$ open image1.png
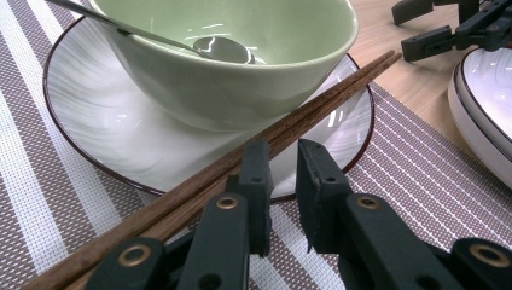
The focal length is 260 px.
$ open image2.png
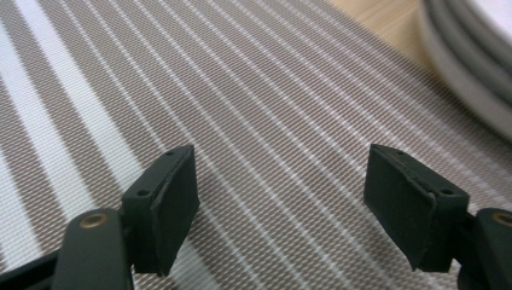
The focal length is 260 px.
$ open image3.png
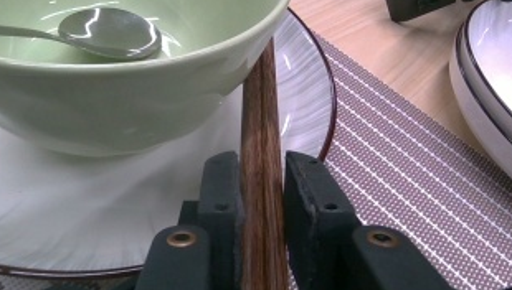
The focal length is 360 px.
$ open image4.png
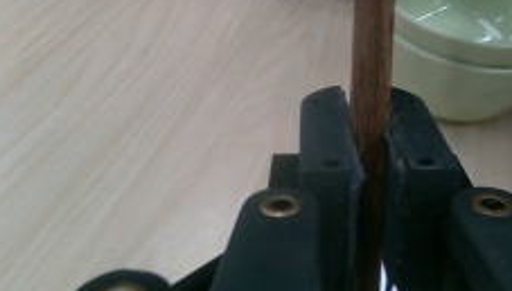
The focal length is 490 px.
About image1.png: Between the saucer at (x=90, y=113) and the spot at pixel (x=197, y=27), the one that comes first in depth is the saucer at (x=90, y=113).
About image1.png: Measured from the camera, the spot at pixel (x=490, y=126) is 162 mm away.
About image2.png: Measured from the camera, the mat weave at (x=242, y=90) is 137 mm away.
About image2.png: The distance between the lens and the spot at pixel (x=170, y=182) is 72 mm.
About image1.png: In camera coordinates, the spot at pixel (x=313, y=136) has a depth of 165 mm.
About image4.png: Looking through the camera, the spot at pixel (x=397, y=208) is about 80 mm away.
